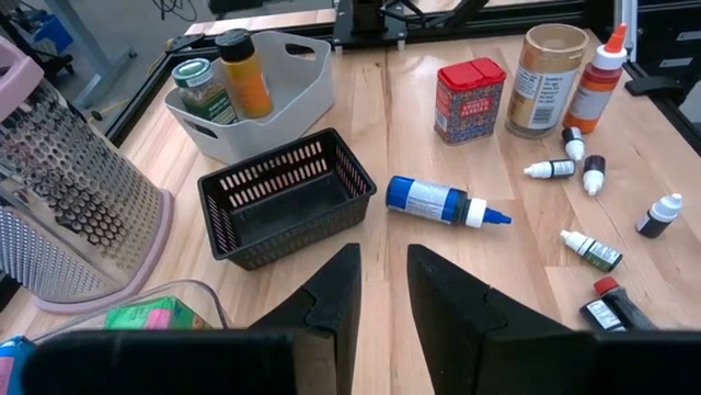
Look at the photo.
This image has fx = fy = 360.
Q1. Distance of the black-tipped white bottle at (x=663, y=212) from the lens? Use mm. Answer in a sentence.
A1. In this image, the depth of the black-tipped white bottle at (x=663, y=212) is roughly 302 millimetres.

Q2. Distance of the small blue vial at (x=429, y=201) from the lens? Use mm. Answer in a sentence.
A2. In this image, the depth of the small blue vial at (x=429, y=201) is roughly 343 millimetres.

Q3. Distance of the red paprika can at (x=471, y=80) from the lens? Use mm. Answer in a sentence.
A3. In this image, the depth of the red paprika can at (x=471, y=80) is roughly 377 millimetres.

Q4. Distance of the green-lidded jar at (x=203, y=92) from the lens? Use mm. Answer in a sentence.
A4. In this image, the depth of the green-lidded jar at (x=203, y=92) is roughly 415 millimetres.

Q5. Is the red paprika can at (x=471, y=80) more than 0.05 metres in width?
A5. Yes

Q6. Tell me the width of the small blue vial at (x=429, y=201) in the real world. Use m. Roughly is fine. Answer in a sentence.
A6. To grasp the small blue vial at (x=429, y=201), the gripper must open about 0.03 metres.

